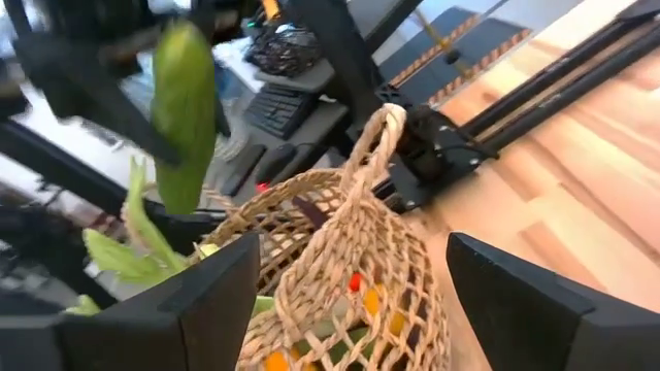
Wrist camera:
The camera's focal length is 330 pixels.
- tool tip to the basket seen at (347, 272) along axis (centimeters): 14.0
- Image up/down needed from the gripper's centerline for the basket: down
